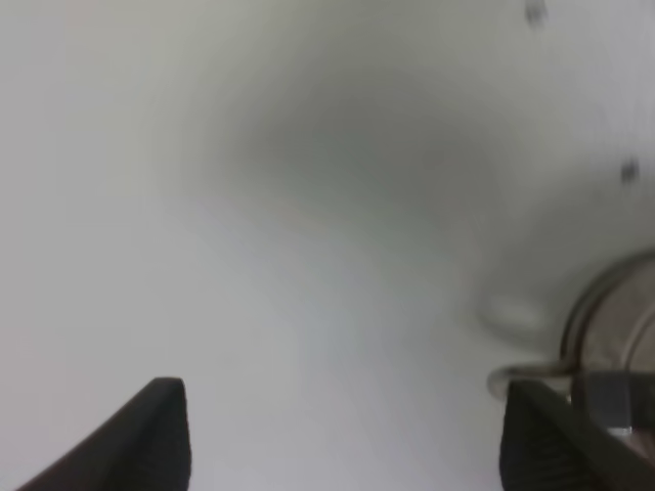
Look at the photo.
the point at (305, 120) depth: 30.1 cm
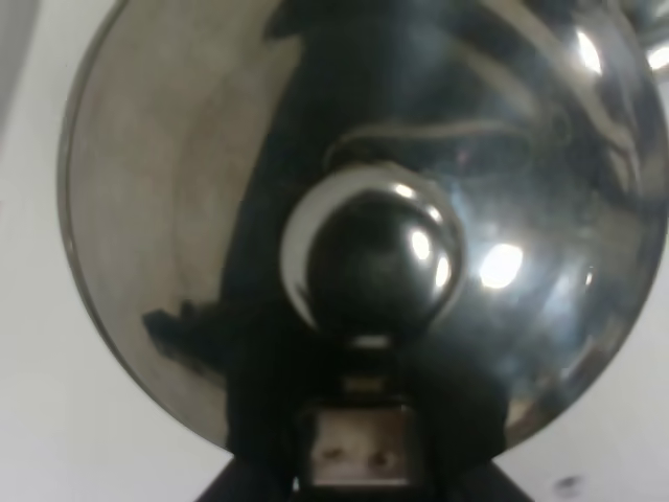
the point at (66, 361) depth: 28.9 cm
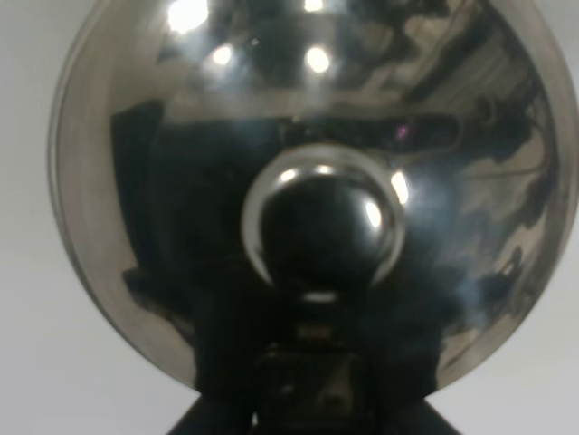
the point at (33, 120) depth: 26.7 cm
